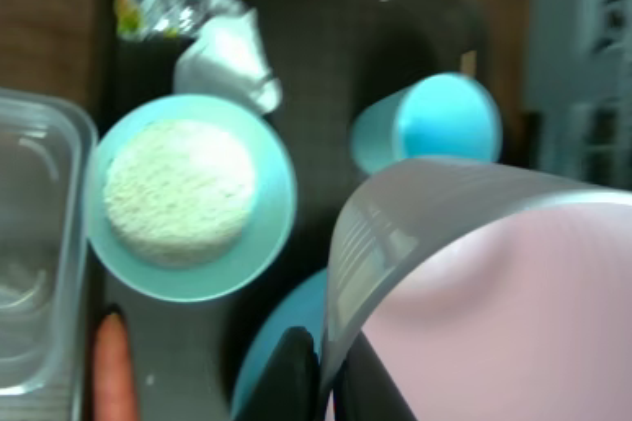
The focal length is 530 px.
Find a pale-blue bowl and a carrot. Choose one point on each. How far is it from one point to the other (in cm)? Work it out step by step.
Pale-blue bowl: pixel (195, 284), depth: about 32.2 cm
Carrot: pixel (121, 416), depth: about 31.5 cm
Offset across the image: about 8.9 cm
Depth offset = 32.2 - 31.5 = 0.7 cm
Distance = sqrt(offset across the image^2 + depth offset^2) = sqrt(8.9^2 + 0.7^2) = 8.9 cm
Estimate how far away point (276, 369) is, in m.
0.07
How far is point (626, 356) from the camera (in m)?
0.13
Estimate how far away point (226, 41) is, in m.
0.34
